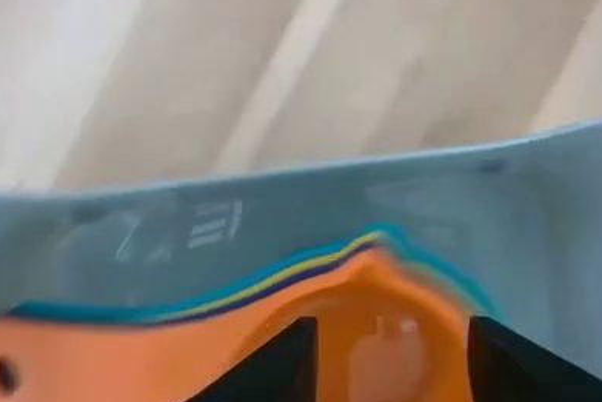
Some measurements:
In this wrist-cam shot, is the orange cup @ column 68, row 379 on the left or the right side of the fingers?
left
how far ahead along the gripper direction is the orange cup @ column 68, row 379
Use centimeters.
0.9
